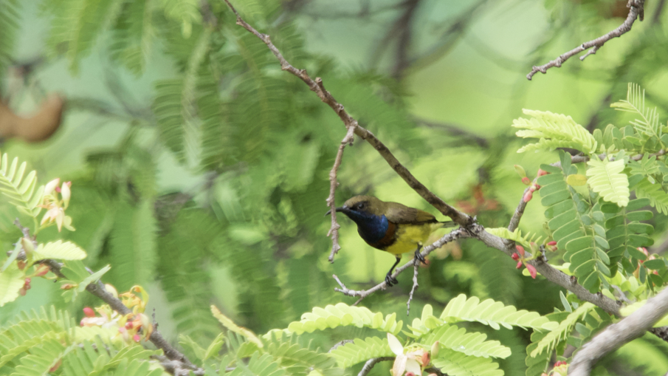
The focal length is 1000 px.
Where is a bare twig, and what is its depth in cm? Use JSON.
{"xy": [333, 189], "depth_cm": 77.8}
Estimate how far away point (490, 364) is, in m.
0.79
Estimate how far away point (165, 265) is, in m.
1.19
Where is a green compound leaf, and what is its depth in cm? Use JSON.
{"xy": [343, 320], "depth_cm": 81.4}
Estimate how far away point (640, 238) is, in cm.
77.7
